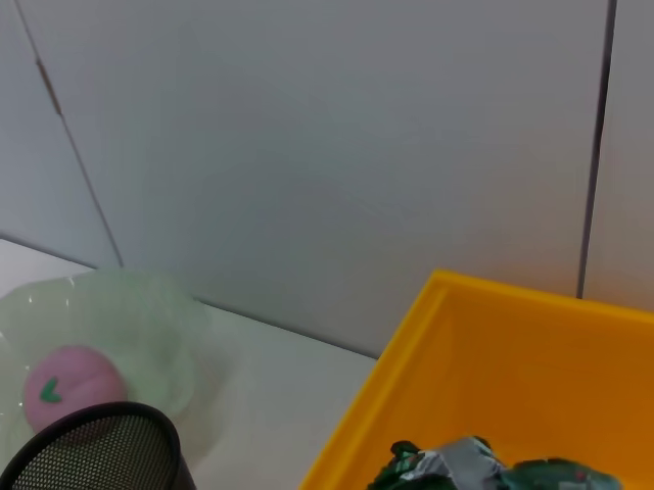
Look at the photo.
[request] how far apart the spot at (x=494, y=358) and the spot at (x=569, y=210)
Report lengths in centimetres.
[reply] 8.8 centimetres
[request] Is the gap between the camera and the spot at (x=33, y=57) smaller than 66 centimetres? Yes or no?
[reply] Yes
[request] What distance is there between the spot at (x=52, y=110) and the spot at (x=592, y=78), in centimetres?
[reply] 40.5 centimetres
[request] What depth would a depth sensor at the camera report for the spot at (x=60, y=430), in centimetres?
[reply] 30.1 centimetres
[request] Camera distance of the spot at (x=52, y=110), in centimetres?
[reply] 49.4 centimetres
